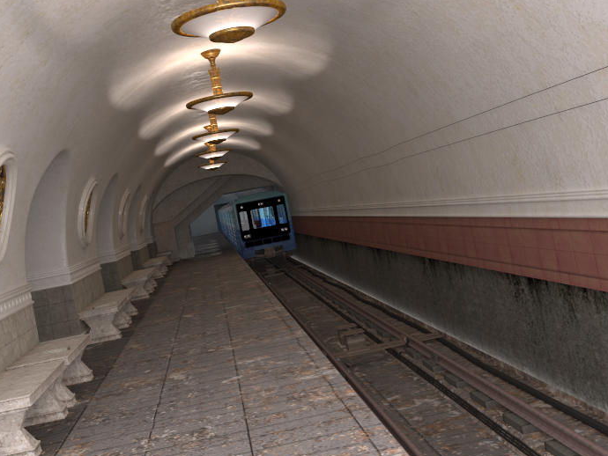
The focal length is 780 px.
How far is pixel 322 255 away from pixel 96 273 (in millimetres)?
11870

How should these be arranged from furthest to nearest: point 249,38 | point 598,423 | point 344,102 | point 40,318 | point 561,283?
point 344,102, point 40,318, point 249,38, point 561,283, point 598,423

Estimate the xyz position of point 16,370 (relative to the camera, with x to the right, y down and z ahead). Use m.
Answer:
(-2.75, 1.36, 7.46)

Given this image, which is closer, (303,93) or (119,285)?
(303,93)

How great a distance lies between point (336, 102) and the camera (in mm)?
13617

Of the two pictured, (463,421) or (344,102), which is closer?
(463,421)

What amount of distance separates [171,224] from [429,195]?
21.4 m

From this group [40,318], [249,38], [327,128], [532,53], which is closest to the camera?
[532,53]

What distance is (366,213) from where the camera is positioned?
16804 mm

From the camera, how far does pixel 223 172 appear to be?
100ft

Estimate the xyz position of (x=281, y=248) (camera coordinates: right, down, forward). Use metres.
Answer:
(-0.90, 0.82, 31.29)

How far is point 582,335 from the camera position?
26.3 feet

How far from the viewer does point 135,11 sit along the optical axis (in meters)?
8.02

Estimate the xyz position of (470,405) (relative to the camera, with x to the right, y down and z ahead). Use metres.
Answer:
(1.90, 2.03, 9.14)

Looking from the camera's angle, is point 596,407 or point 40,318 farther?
point 40,318

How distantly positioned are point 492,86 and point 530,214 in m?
1.41

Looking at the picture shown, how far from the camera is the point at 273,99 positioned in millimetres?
16001

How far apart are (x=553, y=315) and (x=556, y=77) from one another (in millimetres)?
2946

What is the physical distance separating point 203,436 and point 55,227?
680 cm

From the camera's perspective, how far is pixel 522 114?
25.4ft

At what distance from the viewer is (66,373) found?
354 inches

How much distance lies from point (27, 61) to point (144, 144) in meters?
10.9

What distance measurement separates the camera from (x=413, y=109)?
10.7 metres
